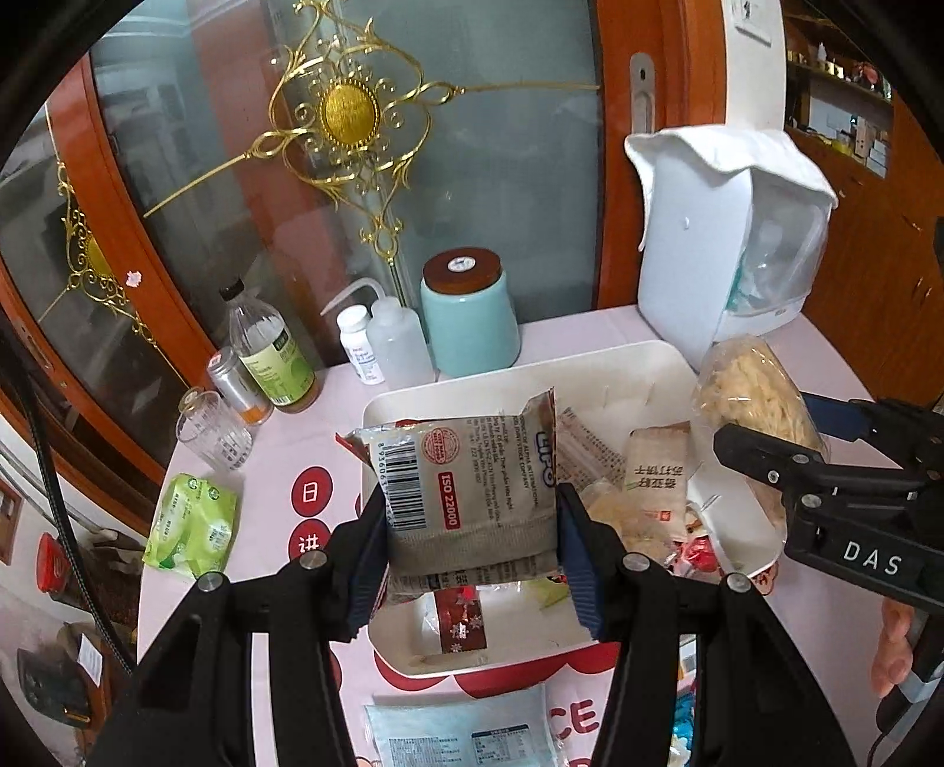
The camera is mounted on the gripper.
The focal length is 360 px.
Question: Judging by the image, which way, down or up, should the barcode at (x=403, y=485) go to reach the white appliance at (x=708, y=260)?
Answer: up

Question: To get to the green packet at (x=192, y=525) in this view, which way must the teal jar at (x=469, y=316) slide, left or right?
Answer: left

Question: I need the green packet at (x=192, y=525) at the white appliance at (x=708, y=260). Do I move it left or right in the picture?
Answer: right

